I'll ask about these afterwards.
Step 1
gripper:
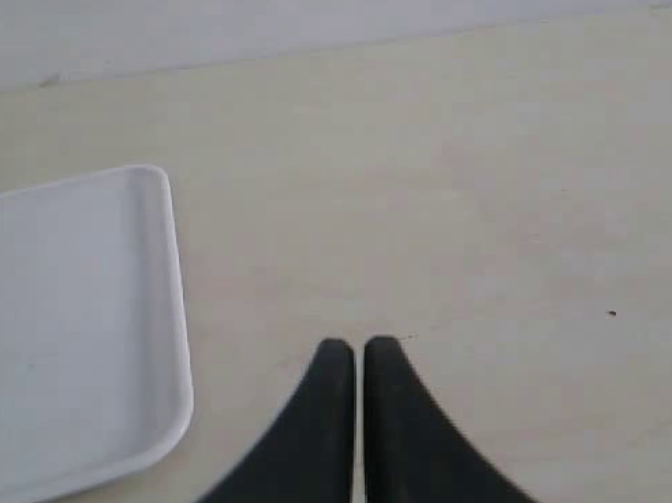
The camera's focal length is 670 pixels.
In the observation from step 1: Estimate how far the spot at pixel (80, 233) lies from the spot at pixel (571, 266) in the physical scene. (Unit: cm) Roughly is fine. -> 31 centimeters.
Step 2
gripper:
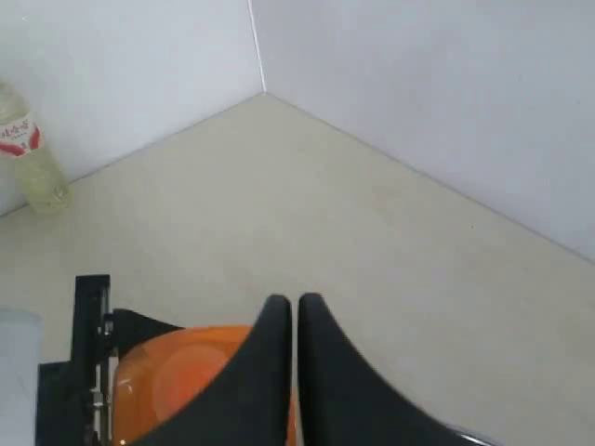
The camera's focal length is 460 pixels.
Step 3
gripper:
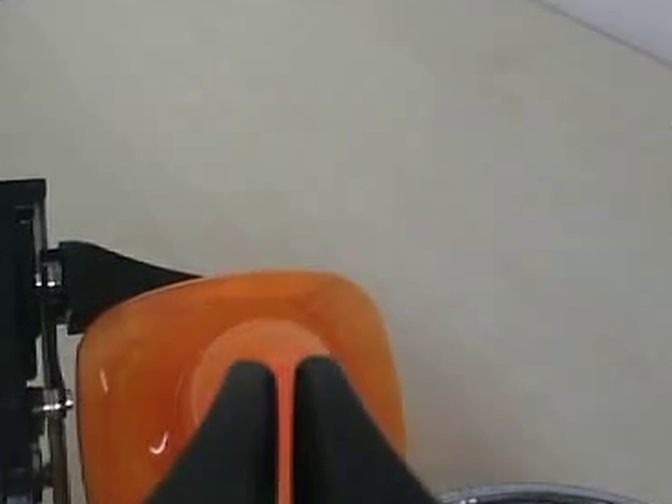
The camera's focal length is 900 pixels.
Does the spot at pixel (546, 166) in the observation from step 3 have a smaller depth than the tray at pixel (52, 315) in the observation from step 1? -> No.
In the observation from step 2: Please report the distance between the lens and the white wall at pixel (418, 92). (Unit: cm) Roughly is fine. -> 57 centimeters.
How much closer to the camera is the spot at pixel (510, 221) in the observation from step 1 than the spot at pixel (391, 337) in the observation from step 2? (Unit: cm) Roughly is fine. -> 7 centimeters.
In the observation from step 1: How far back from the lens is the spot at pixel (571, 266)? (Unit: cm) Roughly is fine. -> 37 centimeters.
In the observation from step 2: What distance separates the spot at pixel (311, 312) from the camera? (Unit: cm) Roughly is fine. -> 10 centimeters.
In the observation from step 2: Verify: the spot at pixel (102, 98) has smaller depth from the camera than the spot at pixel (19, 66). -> No.
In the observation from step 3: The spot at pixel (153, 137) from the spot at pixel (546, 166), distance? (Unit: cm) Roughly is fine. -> 28 centimeters.
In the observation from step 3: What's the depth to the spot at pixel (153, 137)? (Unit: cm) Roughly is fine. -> 64 centimeters.
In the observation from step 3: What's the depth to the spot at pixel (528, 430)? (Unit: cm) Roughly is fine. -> 45 centimeters.
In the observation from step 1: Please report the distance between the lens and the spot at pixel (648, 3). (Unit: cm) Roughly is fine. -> 63 centimeters.
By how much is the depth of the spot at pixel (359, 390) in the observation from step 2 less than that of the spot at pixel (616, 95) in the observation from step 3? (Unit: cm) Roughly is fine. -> 52 centimeters.
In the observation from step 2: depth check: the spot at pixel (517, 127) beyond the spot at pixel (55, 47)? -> No.
